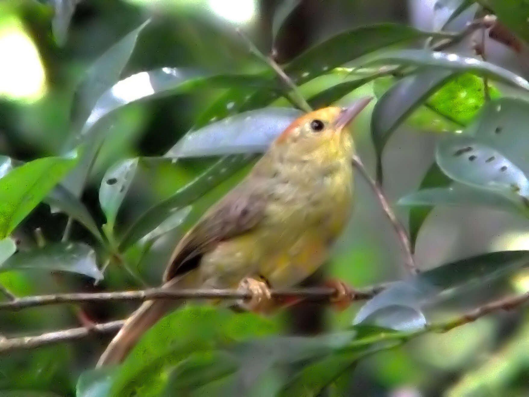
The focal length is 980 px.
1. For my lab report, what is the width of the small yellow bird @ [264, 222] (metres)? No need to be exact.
0.04
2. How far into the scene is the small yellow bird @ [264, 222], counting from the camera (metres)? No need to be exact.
0.31
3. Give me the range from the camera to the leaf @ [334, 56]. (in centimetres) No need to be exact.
28
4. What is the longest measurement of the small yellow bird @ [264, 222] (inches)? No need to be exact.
5
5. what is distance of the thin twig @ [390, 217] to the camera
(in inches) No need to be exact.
12
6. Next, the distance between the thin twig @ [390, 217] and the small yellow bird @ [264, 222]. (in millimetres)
39
